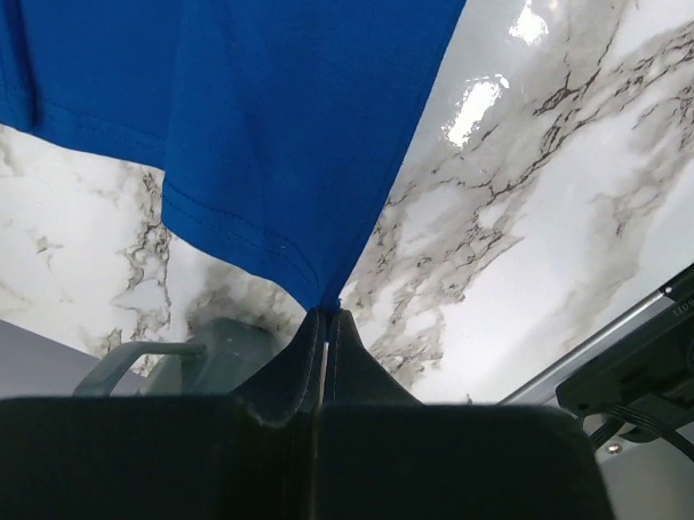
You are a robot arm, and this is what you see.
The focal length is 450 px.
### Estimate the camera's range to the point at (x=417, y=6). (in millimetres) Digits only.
139

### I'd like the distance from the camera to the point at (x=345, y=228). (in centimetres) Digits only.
18.7

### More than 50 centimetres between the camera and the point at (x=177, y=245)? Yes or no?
No.

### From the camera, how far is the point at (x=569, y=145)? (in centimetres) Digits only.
17.2

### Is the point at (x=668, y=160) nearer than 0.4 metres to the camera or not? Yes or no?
Yes.

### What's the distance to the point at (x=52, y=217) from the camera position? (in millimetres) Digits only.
231

